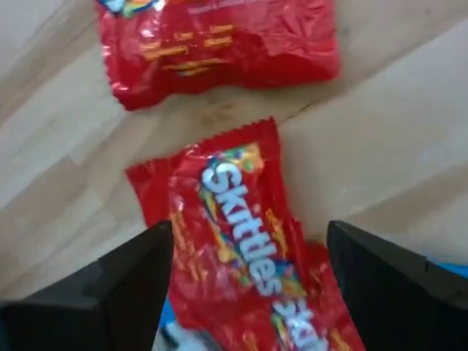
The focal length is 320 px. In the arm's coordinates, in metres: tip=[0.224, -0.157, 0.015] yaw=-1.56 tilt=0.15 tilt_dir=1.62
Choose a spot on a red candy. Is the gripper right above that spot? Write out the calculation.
Red candy: at (244, 248)
Where the gripper would land: (254, 219)
Gap right in the image ≈ -0.003 m
Gap up in the image ≈ -0.012 m
Image right, in the arm's axes = (cos(yaw), sin(yaw)) = (cos(-1.56), sin(-1.56)) = (0.011, -1.000)
Image up, in the arm's axes = (-sin(yaw), cos(yaw)) = (1.000, 0.011)
Move = gap right × image right + gap up × image up = -0.003 × (0.011, -1.000) + (-0.012) × (1.000, 0.011) = (-0.012, 0.003) m
Target = tip + move = (0.224, -0.157) + (-0.012, 0.003) = (0.212, -0.154) m
Distance to move = √((-0.012)² + 0.003²) = 0.012 m
Lined up (within 0.02 m)? 0.012 < 0.02, so yes
